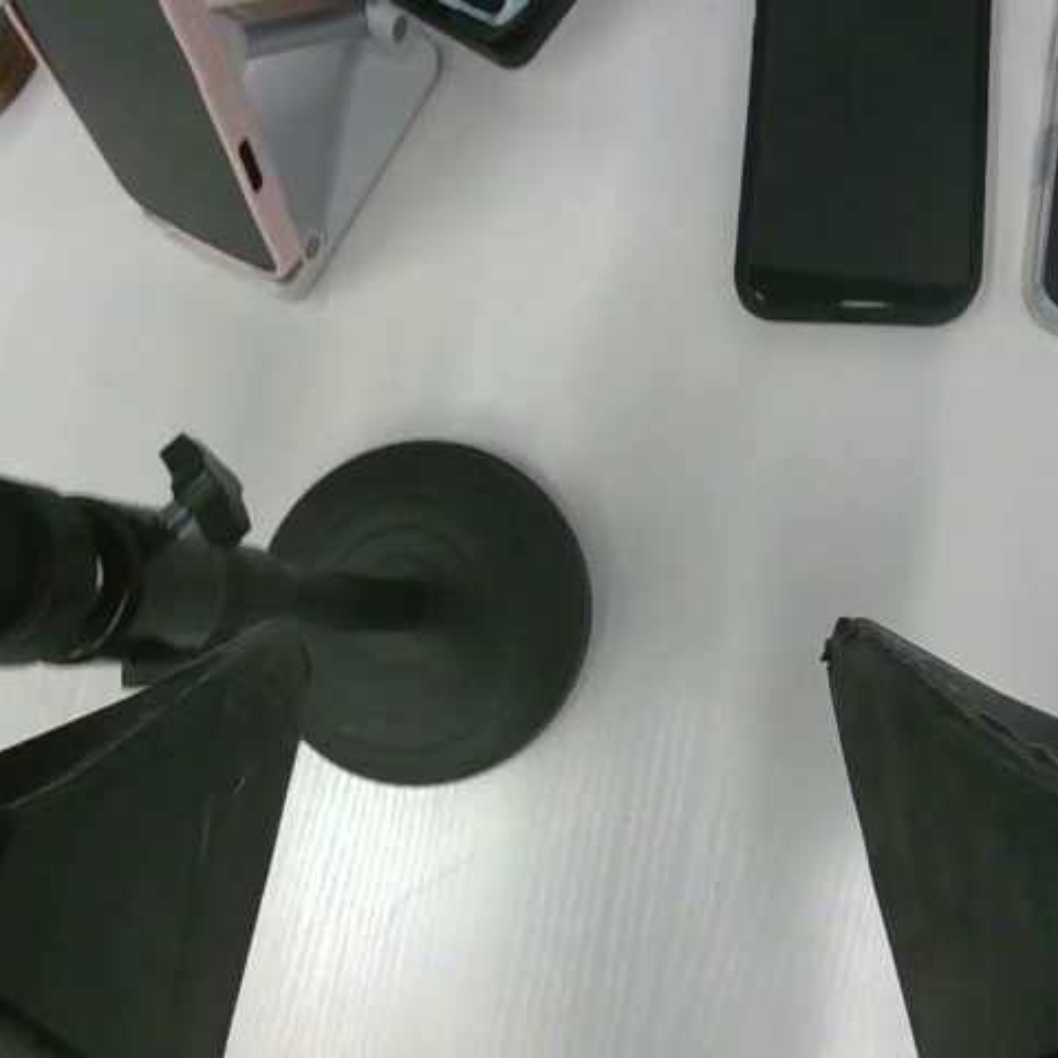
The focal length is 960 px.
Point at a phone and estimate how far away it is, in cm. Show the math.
Pixel: (869, 76)
Edge pixels: (746, 156), (986, 163)
Span in pixels = √((986 − 746)² + (163 − 156)²) = 240 px
True span ≈ 7.5 cm
Distance = focal length × true span ÷ span in pixels = 960 × 7.5 ÷ 240 = 30.0 cm
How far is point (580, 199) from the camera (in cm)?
33.1
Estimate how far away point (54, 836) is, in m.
0.08
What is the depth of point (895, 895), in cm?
12.0
